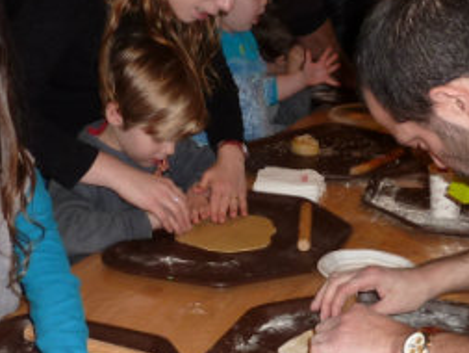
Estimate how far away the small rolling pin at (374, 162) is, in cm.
247.1
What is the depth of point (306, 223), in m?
1.967
